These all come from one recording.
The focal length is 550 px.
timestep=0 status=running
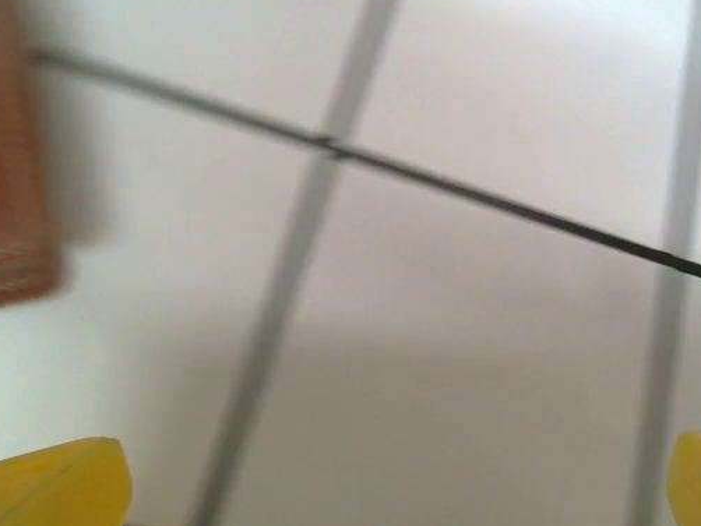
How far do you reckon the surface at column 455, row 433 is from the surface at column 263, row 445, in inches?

1.8

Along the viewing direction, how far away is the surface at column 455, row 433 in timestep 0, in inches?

5.1

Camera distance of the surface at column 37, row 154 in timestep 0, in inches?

5.3

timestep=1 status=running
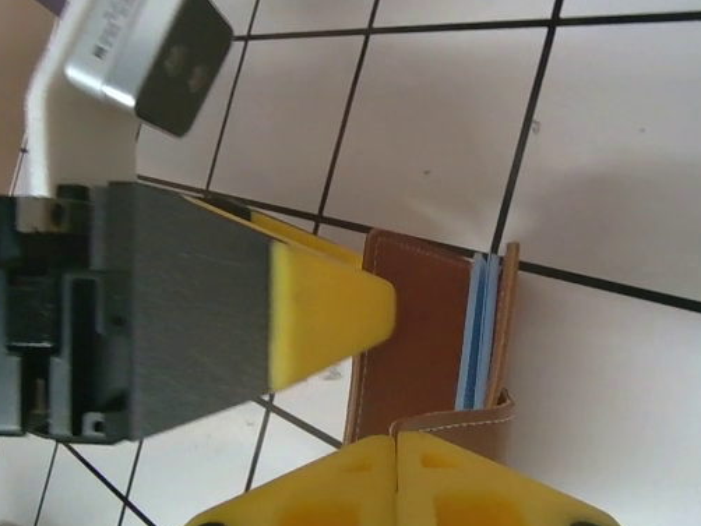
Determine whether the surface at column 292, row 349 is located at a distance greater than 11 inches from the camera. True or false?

False

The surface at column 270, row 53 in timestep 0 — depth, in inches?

5.9

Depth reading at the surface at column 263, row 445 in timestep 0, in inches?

5.0

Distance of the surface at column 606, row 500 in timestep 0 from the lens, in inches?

5.1

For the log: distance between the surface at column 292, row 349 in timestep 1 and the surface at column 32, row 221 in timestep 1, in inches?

2.9

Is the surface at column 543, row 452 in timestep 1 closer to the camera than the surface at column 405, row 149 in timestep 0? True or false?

False

